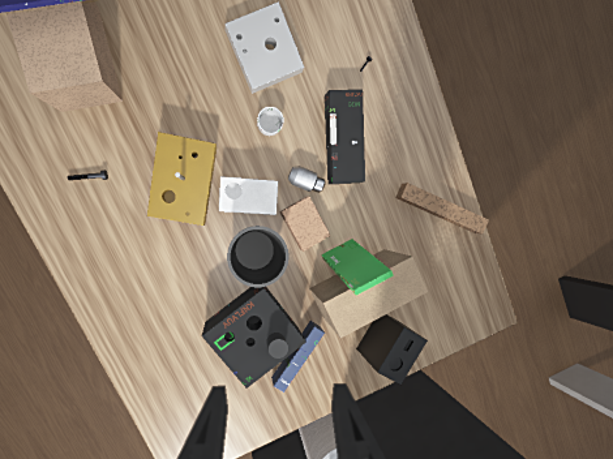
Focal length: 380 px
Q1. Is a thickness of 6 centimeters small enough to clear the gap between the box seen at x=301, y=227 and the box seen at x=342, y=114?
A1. nope

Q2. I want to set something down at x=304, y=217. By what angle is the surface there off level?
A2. 0 deg

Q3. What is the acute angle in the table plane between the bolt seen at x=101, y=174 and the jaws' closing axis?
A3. 5 deg

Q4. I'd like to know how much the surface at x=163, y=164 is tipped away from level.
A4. 0 deg

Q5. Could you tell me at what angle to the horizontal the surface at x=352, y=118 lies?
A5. 0 deg

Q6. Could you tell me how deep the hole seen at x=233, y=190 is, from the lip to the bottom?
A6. 1 centimeter

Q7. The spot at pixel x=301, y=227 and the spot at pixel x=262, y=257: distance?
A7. 6 centimeters

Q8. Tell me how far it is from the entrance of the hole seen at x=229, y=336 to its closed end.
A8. 1 centimeter

